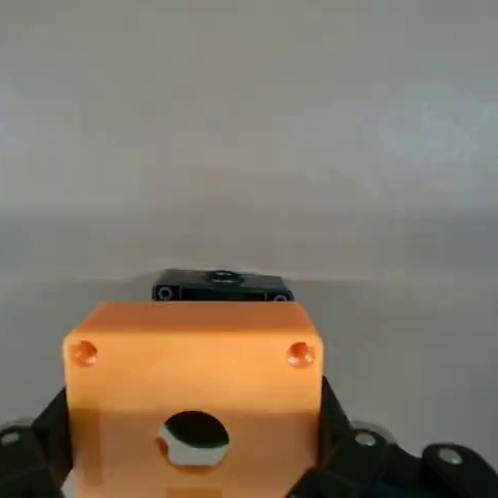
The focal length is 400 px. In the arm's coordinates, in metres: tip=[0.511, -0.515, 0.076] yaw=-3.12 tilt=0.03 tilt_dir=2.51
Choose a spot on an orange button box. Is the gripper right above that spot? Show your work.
Orange button box: pixel (193, 385)
Spot straight below the gripper: (202, 385)
Offset right in the image ≈ -0.001 m
Offset up in the image ≈ 0.018 m
Image right, in the arm's axes = (cos(yaw), sin(yaw)) = (cos(-3.12), sin(-3.12)) = (-1.000, -0.022)
Image up, in the arm's axes = (-sin(yaw), cos(yaw)) = (0.022, -1.000)
Move = offset right × image right + offset up × image up = -0.001 × (-1.000, -0.022) + 0.018 × (0.022, -1.000) = (0.001, -0.018) m
Target = tip + move = (0.511, -0.515) + (0.001, -0.018) = (0.512, -0.533) m
Length of the move = √(0.001² + (-0.018)²) = 0.018 m
Lined up (within 0.02 m)? 0.018 < 0.02, so yes
